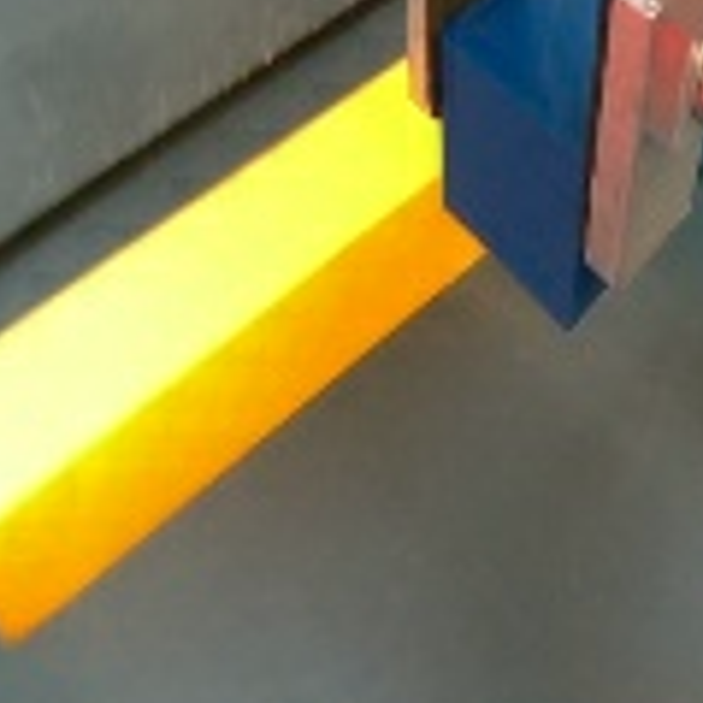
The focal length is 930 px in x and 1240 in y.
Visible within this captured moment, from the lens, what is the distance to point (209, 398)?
0.24 metres

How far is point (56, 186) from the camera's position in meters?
0.31

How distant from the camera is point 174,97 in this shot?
1.050 feet

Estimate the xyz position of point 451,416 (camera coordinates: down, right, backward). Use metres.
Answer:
(0.014, 0.029, -0.262)

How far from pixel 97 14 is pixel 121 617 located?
0.15 meters

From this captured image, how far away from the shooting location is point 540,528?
0.794 feet

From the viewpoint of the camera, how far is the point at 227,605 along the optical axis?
0.798ft

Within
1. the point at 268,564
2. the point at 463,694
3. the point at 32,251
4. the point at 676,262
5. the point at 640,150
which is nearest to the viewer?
the point at 640,150

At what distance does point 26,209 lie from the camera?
30.4 centimetres

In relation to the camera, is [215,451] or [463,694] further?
[215,451]

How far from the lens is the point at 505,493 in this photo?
0.25 m

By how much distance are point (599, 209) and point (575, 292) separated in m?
0.02

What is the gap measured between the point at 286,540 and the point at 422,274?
0.07m

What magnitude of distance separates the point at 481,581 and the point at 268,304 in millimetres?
76

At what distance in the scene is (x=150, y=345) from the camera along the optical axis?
23.8cm

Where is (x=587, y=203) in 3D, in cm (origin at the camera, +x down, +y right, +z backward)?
(-1.6, 3.4, -12.8)

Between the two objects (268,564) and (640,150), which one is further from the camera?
(268,564)

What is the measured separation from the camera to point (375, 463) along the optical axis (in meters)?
0.26

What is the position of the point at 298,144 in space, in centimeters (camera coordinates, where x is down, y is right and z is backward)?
(-4.4, -1.4, -26.7)

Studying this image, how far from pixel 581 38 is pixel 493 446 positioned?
0.13 m

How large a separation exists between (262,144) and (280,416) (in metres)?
0.09

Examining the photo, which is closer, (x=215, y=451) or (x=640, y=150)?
(x=640, y=150)

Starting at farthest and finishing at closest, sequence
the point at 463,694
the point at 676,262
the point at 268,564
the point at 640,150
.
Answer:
the point at 676,262
the point at 268,564
the point at 463,694
the point at 640,150
